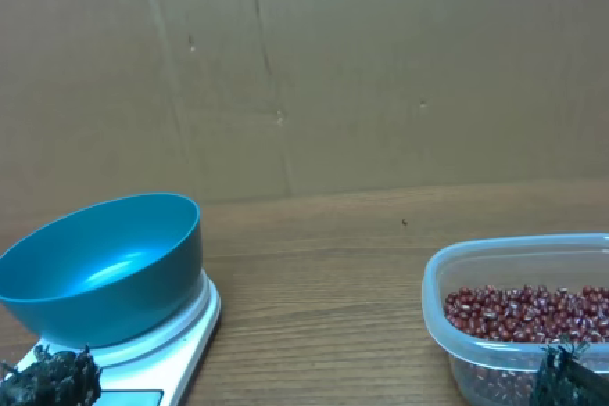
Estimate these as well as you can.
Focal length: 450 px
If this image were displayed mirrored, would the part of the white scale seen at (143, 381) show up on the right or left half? Right.
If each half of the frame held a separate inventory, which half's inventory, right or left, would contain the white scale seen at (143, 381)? Left.
